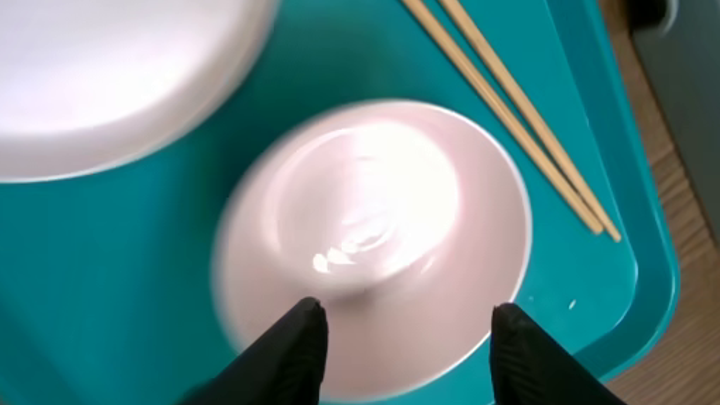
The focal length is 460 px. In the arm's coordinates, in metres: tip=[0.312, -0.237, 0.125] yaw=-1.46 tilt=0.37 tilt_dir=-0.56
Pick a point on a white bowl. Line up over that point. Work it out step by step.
White bowl: at (376, 223)
Where the gripper would land: (346, 188)
Error right in the image ≈ 0.014 m
Error up in the image ≈ -0.019 m
Image right, in the arm's axes = (cos(yaw), sin(yaw)) = (cos(-1.46), sin(-1.46)) = (0.111, -0.994)
Image up, in the arm's axes = (-sin(yaw), cos(yaw)) = (0.994, 0.111)
Move = error right × image right + error up × image up = 0.014 × (0.111, -0.994) + (-0.019) × (0.994, 0.111) = (-0.017, -0.016) m
Target = tip + move = (0.312, -0.237) + (-0.017, -0.016) = (0.295, -0.253) m
Distance to move = √((-0.017)² + (-0.016)²) = 0.023 m
Lined up already (within 0.02 m)? 0.023 ≥ 0.02, so no
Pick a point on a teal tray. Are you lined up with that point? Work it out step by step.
Teal tray: at (91, 332)
Where the gripper would land: (346, 188)
Error right in the image ≈ -0.117 m
Error up in the image ≈ -0.066 m
Image right, in the arm's axes = (cos(yaw), sin(yaw)) = (cos(-1.46), sin(-1.46)) = (0.111, -0.994)
Image up, in the arm's axes = (-sin(yaw), cos(yaw)) = (0.994, 0.111)
Move = error right × image right + error up × image up = -0.117 × (0.111, -0.994) + (-0.066) × (0.994, 0.111) = (-0.079, 0.109) m
Target = tip + move = (0.312, -0.237) + (-0.079, 0.109) = (0.233, -0.128) m
Distance to move = √((-0.079)² + 0.109²) = 0.135 m
Lined up (within 0.02 m)? 0.135 ≥ 0.02, so no
